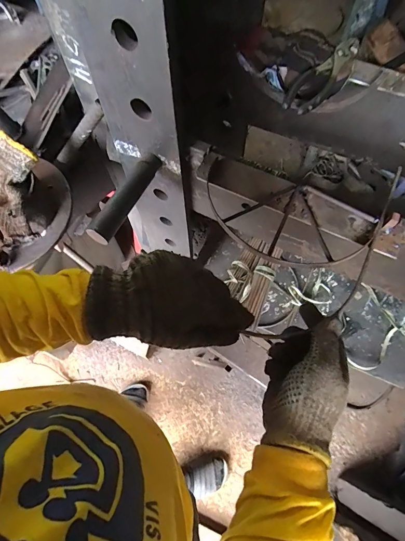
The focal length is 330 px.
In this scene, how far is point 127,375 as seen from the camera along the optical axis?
50.38 inches

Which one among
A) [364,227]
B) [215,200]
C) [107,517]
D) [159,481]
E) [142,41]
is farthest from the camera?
[215,200]

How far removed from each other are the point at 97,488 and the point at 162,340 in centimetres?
13.0

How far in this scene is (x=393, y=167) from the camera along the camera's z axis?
659 mm

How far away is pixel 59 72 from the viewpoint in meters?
0.71

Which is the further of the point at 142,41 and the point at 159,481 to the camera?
the point at 142,41

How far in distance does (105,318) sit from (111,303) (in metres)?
0.02

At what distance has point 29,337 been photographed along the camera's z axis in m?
0.31

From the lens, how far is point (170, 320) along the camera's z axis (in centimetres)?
32.1

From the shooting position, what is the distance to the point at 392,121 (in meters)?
0.58

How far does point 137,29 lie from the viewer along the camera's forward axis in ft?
1.12

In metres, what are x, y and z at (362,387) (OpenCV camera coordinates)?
(0.595, 0.433, 1.229)

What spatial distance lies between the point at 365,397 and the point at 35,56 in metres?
1.47

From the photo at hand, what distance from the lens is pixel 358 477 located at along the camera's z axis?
114.4 centimetres

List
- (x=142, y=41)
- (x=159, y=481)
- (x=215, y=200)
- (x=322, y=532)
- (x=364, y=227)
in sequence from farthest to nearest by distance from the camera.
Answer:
(x=215, y=200)
(x=364, y=227)
(x=142, y=41)
(x=159, y=481)
(x=322, y=532)

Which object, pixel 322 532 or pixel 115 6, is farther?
pixel 115 6

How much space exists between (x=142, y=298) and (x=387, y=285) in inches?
17.48

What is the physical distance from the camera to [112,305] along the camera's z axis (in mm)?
306

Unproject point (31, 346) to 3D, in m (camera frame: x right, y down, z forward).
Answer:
(-0.164, 0.073, 0.318)

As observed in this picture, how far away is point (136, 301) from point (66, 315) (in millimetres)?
64

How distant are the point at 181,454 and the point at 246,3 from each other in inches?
49.77

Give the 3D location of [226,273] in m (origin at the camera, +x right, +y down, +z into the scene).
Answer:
(0.071, 0.009, 1.000)

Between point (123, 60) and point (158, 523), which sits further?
point (123, 60)
